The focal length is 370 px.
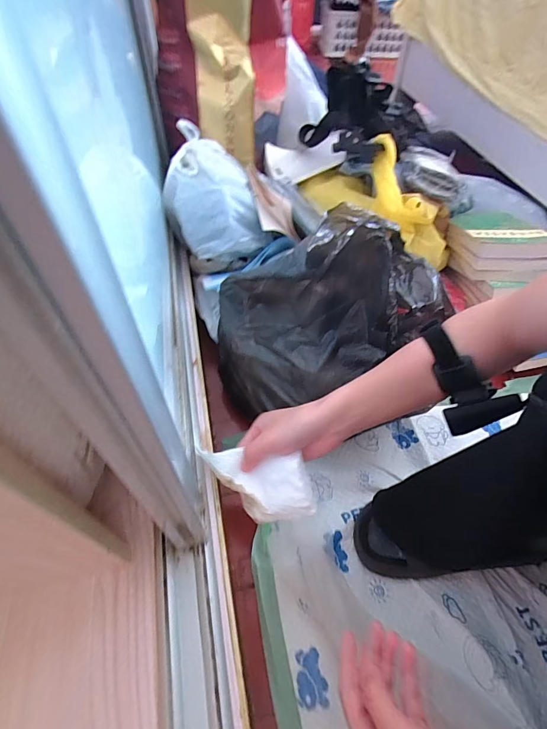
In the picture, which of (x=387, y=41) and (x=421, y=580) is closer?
(x=421, y=580)

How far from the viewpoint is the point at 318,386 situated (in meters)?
0.477

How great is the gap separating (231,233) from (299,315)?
201 mm

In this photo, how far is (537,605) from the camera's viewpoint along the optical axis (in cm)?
45.3

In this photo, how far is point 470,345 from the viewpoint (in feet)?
1.108

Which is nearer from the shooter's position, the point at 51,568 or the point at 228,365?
the point at 51,568

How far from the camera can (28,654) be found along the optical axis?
342 mm

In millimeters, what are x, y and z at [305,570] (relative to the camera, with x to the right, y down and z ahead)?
(40, 255, 457)

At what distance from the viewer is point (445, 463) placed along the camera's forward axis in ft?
1.180

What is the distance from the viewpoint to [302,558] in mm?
464

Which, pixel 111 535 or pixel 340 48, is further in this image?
pixel 340 48

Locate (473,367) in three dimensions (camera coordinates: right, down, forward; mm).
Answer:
(183, 3, 339)

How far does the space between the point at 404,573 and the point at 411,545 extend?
41 millimetres

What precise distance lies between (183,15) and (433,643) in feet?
3.036

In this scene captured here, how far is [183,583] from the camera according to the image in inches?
14.88

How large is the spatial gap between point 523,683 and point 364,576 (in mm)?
188

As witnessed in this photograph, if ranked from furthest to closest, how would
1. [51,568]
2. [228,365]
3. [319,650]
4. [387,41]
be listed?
[387,41] → [228,365] → [319,650] → [51,568]

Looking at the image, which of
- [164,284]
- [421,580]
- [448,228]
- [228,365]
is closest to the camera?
[421,580]

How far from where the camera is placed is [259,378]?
0.524m

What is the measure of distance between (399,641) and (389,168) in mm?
652

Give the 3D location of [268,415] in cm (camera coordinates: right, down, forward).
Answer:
(-0.5, 5.4, 39.8)

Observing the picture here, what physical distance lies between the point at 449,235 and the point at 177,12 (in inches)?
23.23

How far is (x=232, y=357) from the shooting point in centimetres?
55.2
